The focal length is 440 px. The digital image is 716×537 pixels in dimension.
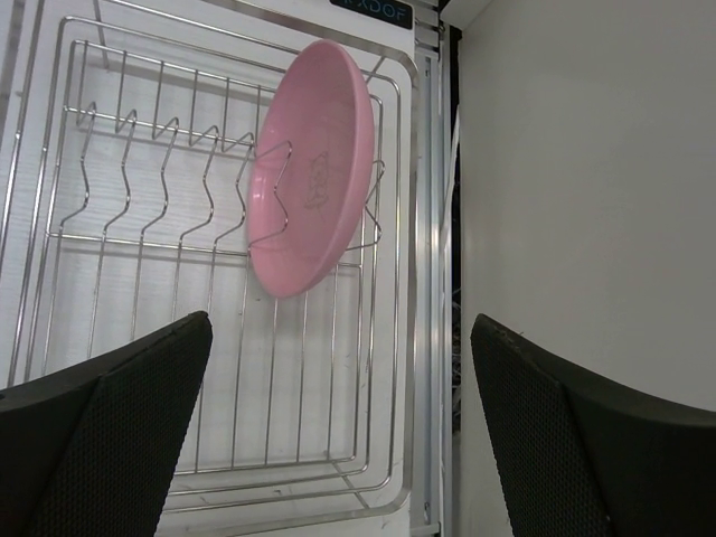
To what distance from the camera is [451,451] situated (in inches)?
21.09

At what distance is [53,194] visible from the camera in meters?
0.368

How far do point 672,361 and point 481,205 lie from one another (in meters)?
0.288

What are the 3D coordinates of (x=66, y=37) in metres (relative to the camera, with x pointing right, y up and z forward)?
(-0.261, 0.212, 0.387)

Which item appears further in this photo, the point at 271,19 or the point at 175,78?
the point at 175,78

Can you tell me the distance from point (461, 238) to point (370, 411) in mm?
264

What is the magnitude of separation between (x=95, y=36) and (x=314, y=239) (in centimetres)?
28.7

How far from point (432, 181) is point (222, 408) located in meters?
0.378

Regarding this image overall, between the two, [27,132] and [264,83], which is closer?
[27,132]

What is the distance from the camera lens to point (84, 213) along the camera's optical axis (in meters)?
0.379

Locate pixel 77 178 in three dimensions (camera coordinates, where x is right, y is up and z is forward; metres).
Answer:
(-0.246, 0.085, 0.380)

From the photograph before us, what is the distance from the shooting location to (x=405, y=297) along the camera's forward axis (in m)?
0.503

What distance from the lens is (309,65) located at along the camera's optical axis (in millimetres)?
348

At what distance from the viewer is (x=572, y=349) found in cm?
42.0

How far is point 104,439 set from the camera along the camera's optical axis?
0.288ft

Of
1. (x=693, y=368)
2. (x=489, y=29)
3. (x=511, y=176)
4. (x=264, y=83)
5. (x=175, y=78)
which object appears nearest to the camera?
(x=693, y=368)

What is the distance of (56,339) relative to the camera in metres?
0.363

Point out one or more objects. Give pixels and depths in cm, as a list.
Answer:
- rack (113, 239): 38.5 cm
